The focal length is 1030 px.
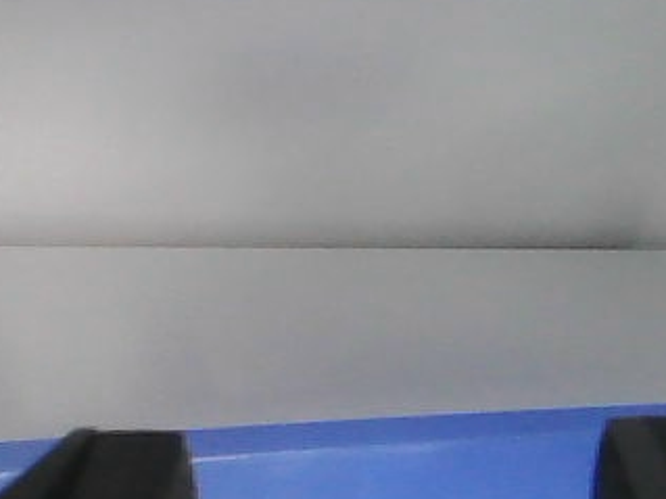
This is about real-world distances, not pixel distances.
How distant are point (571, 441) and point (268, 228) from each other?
20.5cm

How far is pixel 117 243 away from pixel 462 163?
0.158 meters

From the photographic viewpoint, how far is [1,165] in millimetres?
421

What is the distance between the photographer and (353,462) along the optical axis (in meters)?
0.276

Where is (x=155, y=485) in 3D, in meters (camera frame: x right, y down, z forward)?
(-0.016, 0.022, 0.097)

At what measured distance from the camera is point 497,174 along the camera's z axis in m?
0.481

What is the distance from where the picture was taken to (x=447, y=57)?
1.472 feet

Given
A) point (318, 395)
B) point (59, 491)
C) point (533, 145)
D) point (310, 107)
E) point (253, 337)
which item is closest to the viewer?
point (59, 491)

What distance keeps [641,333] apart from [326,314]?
13.3cm

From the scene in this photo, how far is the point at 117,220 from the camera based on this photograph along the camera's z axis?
44.4cm

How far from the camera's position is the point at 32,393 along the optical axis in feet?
1.104

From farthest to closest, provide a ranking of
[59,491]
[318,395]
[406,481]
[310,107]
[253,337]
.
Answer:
1. [310,107]
2. [253,337]
3. [318,395]
4. [406,481]
5. [59,491]

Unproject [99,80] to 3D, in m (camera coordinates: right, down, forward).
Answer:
(-0.093, -0.068, 0.416)

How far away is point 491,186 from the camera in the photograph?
0.483m

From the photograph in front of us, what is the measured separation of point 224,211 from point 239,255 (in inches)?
0.83

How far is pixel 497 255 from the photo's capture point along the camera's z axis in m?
0.483

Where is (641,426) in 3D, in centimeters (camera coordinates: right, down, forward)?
(3.2, 1.8, 10.6)

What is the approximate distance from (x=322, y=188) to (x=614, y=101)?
0.477 ft

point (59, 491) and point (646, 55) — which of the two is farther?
point (646, 55)

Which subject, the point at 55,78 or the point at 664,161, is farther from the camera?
the point at 664,161

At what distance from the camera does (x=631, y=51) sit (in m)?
0.469

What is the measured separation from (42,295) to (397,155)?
16.4 centimetres

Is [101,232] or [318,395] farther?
[101,232]
